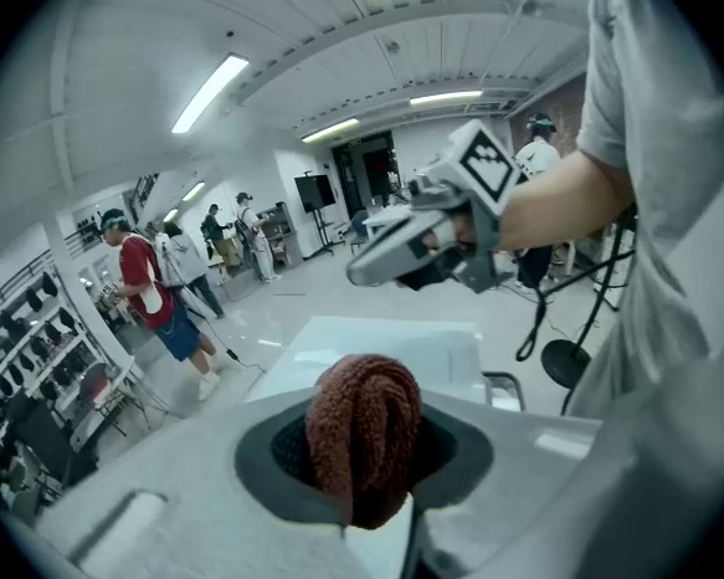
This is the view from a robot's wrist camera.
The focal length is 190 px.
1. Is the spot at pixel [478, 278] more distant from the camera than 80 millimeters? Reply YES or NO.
YES.
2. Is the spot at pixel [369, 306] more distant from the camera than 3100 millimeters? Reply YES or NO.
NO.
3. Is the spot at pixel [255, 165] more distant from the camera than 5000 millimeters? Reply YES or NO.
NO.
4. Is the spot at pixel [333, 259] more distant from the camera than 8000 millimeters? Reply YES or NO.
NO.
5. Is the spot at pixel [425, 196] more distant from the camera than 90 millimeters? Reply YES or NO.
YES.
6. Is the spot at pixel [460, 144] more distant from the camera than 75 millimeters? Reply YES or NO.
YES.
